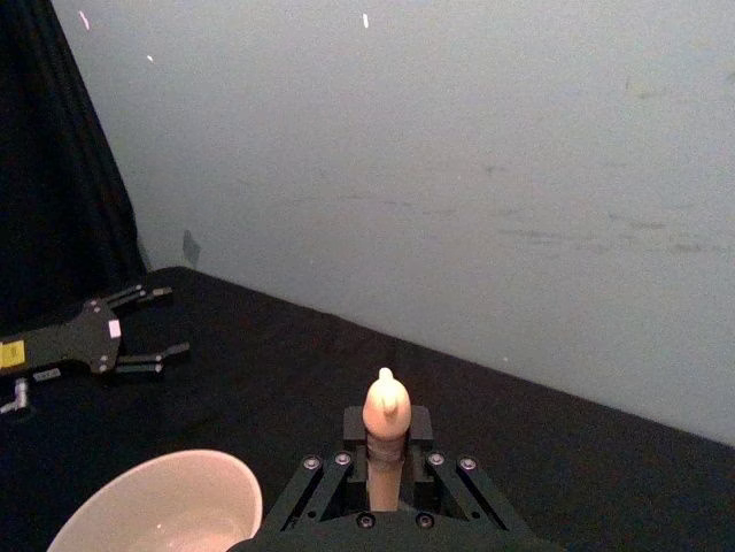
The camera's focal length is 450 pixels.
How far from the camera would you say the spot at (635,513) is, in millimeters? Somewhere near 327 mm.
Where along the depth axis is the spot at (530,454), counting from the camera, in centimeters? 38.6 cm.
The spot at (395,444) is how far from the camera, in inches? About 5.8 in from the camera.
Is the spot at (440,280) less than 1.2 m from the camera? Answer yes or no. yes
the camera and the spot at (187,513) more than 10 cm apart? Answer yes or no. yes
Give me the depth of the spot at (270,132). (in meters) That's 0.585 m.
